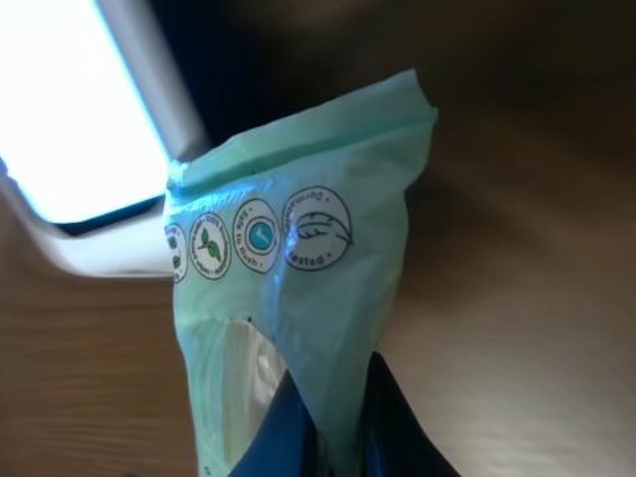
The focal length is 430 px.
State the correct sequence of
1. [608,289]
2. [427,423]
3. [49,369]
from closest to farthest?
1. [608,289]
2. [427,423]
3. [49,369]

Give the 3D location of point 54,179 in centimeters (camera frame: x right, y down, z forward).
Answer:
(-8.5, -1.9, 14.0)

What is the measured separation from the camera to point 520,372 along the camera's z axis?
14.7 cm

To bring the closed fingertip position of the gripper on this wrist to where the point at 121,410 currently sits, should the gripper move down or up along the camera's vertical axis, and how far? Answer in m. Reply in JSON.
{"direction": "down", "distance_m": 0.064}

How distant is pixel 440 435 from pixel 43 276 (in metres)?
0.252

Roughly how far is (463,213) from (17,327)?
0.298 meters

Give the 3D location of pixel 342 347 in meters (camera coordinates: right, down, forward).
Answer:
(0.004, 0.019, 0.073)

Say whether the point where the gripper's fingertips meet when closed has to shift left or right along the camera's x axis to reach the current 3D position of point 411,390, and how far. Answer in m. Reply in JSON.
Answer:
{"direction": "right", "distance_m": 0.034}

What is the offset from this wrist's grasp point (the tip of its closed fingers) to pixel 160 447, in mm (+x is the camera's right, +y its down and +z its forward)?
(-87, 79, 140)

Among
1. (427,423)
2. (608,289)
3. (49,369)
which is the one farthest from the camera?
(49,369)

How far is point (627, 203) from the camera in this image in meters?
0.128

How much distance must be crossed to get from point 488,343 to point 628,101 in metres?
0.089

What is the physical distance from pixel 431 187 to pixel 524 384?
76 millimetres

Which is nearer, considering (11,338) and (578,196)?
(578,196)

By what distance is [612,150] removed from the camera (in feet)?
0.424

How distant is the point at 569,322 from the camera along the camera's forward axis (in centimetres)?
13.8

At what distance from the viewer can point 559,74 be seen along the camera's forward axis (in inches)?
5.28

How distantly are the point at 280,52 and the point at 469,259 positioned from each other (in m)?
0.114

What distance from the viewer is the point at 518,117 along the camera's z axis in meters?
0.141

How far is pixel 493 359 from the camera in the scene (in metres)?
0.150

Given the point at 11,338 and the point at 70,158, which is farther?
the point at 11,338

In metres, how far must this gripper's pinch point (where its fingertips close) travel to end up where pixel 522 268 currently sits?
0.086

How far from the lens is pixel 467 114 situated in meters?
0.148

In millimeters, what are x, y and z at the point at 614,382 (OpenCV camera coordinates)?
(94, 46, 134)

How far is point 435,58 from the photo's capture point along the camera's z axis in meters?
0.152

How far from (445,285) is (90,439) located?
0.238 meters

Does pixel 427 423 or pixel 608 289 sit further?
pixel 427 423
